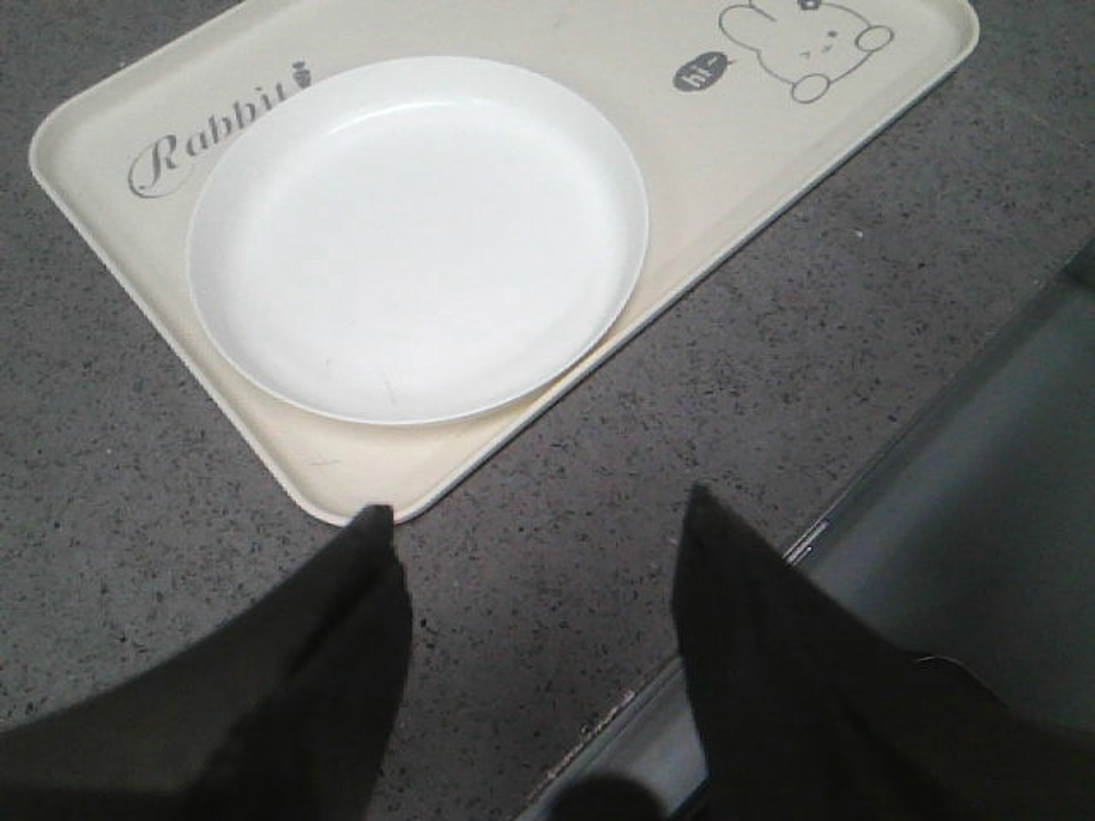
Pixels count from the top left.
> I'd like to know the width of the plate near [421, 230].
approx. 18.3 cm
> Estimate the distance between the camera and the tray near [101, 165].
approx. 38.2 cm
> I want to know how far the plate near [421, 230] is from the camera.
approx. 35.5 cm
> How far apart, point to point, are the plate near [421, 230] and the tray near [101, 165]?
approx. 15.4 cm
